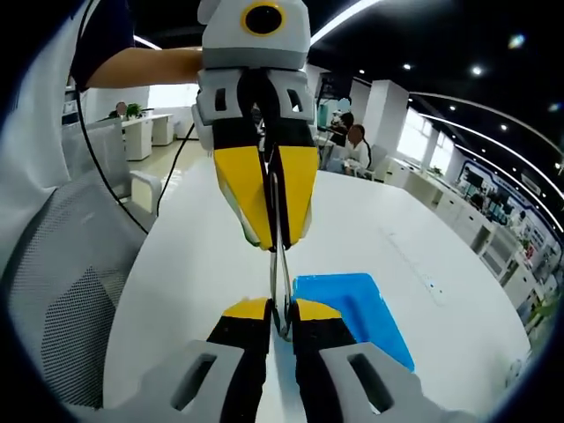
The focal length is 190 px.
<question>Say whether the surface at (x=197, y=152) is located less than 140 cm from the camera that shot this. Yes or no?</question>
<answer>No</answer>
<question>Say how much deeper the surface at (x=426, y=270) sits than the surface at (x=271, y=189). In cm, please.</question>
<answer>27.0</answer>
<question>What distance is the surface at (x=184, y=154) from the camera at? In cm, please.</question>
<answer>295.8</answer>
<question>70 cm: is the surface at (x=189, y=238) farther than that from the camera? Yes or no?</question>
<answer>No</answer>
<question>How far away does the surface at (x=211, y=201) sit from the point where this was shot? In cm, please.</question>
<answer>43.4</answer>
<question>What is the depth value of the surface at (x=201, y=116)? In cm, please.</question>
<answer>8.4</answer>
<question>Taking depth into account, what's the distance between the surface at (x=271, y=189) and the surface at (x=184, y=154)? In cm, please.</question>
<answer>357.4</answer>
